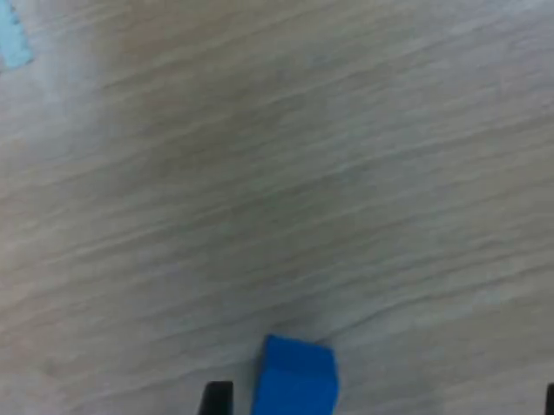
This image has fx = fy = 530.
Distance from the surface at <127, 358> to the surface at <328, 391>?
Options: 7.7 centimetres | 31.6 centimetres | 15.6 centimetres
7.7 centimetres
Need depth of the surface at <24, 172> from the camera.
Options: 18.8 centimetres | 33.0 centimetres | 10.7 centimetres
18.8 centimetres
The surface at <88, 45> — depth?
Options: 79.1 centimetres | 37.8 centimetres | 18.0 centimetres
18.0 centimetres
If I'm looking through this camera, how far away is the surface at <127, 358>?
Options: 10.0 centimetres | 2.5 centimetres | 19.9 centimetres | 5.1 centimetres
19.9 centimetres
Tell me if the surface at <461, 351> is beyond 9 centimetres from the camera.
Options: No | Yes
Yes
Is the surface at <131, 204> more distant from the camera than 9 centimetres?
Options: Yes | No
Yes
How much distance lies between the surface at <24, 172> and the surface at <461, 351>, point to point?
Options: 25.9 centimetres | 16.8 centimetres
16.8 centimetres
